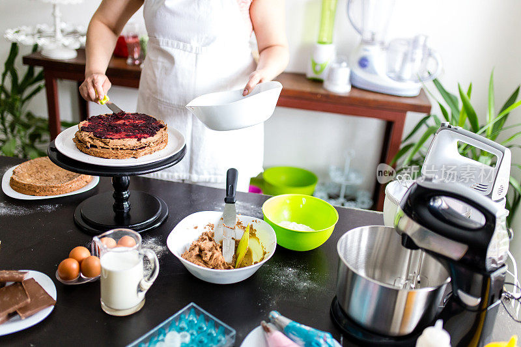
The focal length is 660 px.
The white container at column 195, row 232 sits 1.47 m from the camera.
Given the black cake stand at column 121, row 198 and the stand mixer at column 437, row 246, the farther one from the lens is the black cake stand.
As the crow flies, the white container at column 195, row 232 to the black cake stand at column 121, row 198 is 0.23 m.
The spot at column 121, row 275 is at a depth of 1.25 m.
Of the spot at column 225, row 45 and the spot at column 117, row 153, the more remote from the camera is the spot at column 225, row 45.
